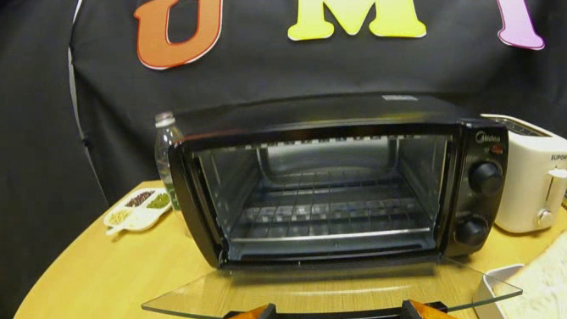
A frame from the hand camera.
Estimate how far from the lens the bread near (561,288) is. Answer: 0.099 m
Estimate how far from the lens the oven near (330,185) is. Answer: 0.414 m
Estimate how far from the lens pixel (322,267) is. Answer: 0.269 m
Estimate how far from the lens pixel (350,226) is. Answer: 0.305 m
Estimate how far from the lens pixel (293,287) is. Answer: 0.271 m
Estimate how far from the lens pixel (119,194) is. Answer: 0.783 m
